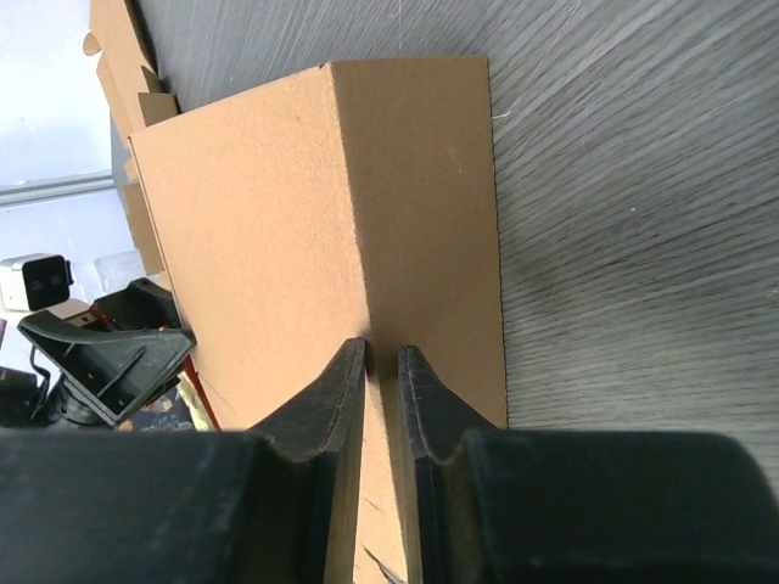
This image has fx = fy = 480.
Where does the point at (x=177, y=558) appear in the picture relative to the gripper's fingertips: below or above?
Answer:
Below.
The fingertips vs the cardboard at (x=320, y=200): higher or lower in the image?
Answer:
Lower.
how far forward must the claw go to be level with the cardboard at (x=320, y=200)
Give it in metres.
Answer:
About 0.028m.
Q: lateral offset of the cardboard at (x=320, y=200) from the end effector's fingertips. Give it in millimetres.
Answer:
Left: 18mm.
